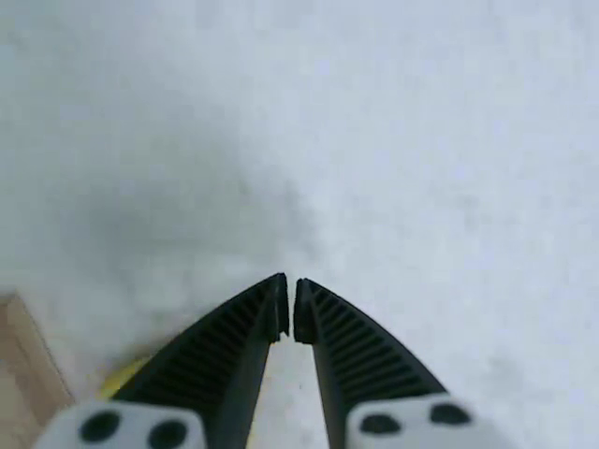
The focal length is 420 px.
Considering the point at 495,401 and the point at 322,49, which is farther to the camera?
the point at 495,401

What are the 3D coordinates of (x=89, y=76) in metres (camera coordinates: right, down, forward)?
(-0.061, -0.041, 0.118)

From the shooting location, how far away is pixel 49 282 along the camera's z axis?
0.473 feet

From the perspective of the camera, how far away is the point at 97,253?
139 mm

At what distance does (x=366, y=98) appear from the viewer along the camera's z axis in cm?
11.7

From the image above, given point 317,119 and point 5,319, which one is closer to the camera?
point 317,119

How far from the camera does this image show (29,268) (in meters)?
0.142

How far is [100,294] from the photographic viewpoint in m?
0.145

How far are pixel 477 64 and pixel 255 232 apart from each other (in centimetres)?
7.9

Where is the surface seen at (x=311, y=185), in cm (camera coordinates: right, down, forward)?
(0.1, -1.2, 12.7)

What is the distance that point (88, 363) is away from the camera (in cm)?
15.7

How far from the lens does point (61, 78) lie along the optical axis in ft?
0.388

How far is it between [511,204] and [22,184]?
14.9cm

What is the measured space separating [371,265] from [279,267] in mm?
30

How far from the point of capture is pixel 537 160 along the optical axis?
120mm

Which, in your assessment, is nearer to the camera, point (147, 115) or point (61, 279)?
point (147, 115)

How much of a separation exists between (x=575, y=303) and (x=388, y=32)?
0.341ft

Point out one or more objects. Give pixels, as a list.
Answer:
- yellow triangle (120, 378)
